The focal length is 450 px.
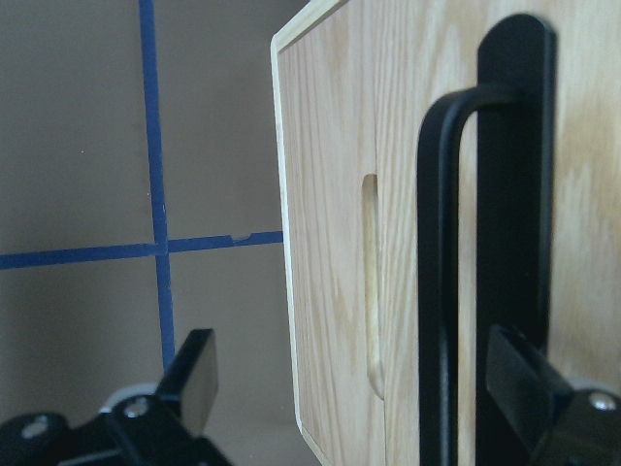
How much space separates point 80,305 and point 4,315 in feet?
0.154

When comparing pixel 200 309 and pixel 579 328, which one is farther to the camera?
pixel 200 309

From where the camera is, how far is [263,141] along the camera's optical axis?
1.208ft

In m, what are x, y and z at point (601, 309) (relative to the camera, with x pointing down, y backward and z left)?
(0.022, -0.131, -0.084)

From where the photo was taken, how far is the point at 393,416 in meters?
0.237

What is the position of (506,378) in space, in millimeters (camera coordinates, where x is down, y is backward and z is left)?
(39, -124, -53)

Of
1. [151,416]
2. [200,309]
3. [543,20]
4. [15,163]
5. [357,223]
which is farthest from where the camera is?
[200,309]

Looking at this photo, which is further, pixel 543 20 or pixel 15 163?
pixel 15 163

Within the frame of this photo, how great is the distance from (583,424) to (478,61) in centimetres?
11.9

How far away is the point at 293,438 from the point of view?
400 millimetres

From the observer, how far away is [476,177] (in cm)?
16.0

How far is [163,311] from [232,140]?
14.4 centimetres

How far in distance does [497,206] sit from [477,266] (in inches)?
0.94

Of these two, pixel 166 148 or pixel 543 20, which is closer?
pixel 543 20

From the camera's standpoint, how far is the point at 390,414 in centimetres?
23.9

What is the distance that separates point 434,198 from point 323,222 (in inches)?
6.55

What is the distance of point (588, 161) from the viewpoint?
0.424 feet

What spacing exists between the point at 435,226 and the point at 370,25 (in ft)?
0.427

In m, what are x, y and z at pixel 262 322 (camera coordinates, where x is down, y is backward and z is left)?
(0.074, -0.379, 0.043)

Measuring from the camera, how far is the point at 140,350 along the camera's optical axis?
0.343 m

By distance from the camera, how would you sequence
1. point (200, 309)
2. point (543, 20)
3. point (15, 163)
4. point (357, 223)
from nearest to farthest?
point (543, 20)
point (357, 223)
point (15, 163)
point (200, 309)

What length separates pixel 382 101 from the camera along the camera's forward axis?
0.216m

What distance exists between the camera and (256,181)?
0.368 meters
